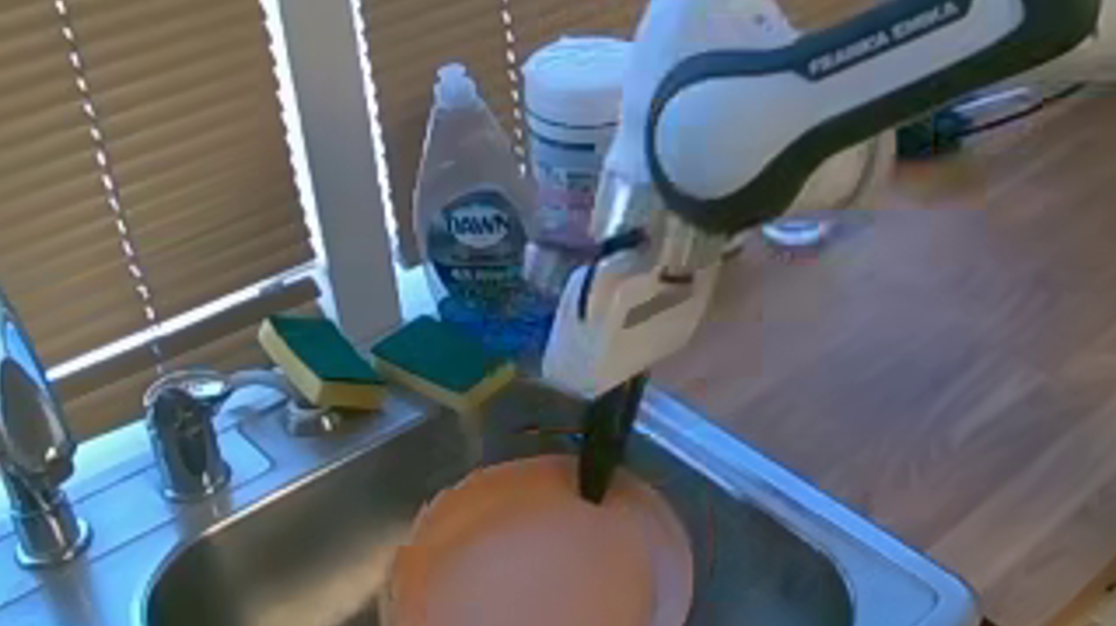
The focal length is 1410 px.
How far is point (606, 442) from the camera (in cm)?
94.2
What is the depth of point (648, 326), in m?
0.913
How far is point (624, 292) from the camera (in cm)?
84.9
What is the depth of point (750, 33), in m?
0.865
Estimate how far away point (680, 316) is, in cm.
97.2
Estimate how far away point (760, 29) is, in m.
0.864
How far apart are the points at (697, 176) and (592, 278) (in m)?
0.112
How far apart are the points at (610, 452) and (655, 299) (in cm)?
11.2
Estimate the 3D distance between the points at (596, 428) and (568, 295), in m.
0.133
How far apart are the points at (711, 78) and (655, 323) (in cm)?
21.9
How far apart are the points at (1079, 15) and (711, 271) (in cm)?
37.6
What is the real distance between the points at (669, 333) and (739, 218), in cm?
21.3
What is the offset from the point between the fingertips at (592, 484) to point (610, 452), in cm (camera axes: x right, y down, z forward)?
1.3, -2.5, -2.1
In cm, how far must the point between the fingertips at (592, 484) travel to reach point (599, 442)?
3.8
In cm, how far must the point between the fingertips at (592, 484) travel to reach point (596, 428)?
4.7
